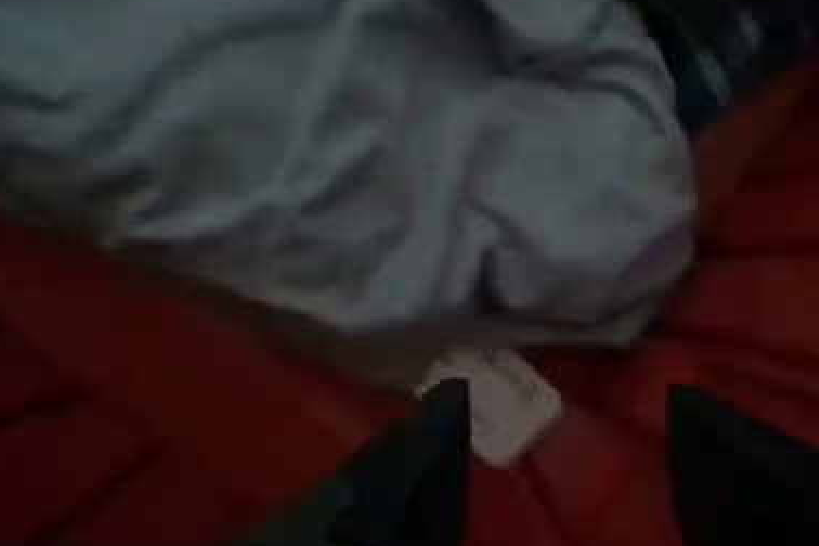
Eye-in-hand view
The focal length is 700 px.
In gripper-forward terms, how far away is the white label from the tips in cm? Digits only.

11.3

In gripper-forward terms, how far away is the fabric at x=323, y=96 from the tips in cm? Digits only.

9.4

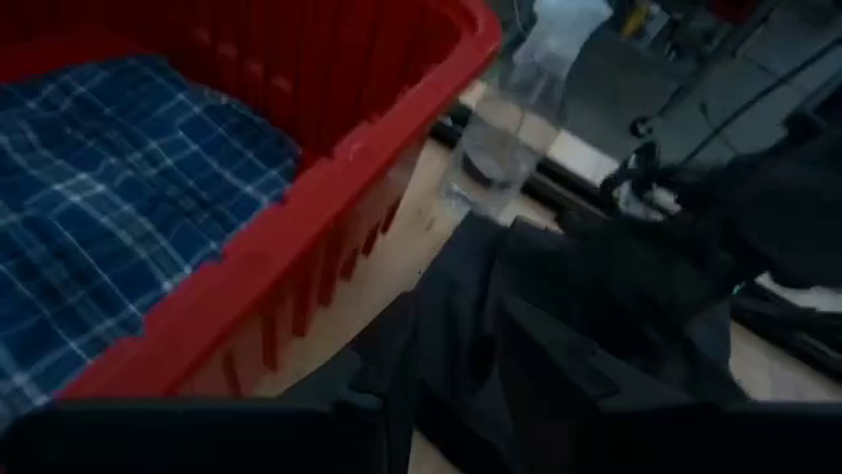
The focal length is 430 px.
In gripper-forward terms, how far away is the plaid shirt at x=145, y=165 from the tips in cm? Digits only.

24.8

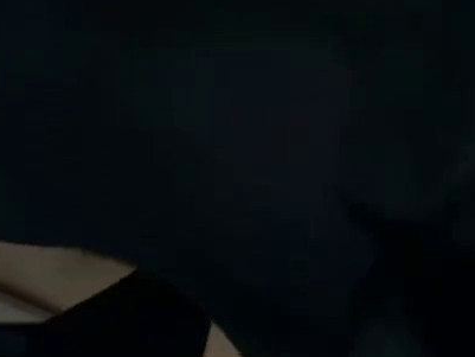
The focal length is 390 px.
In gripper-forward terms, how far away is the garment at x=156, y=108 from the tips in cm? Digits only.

0.6

